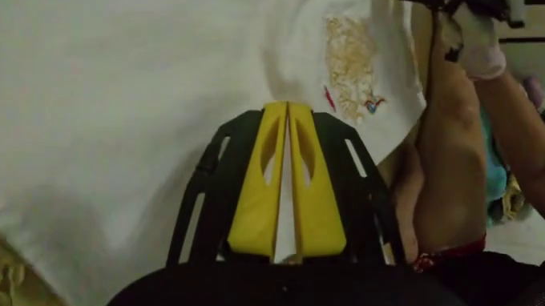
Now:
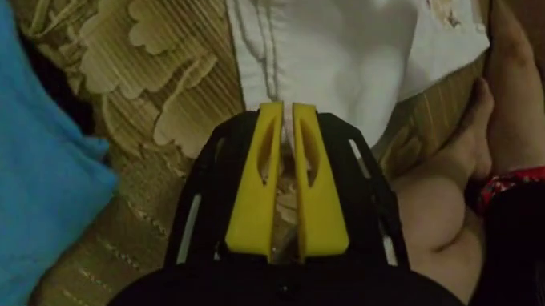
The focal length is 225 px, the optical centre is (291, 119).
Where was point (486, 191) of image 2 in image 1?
hidden
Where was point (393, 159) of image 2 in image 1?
hidden
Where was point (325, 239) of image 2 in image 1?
on the gripper
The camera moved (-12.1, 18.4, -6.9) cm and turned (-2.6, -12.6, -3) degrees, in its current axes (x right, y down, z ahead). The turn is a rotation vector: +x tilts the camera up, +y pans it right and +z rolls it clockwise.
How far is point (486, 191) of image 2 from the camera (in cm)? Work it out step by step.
In image 1: hidden, so can't triangulate
Depth by eye: about 34.9 cm
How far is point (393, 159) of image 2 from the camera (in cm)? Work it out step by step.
In image 1: hidden, so can't triangulate
Depth by eye: about 31.6 cm
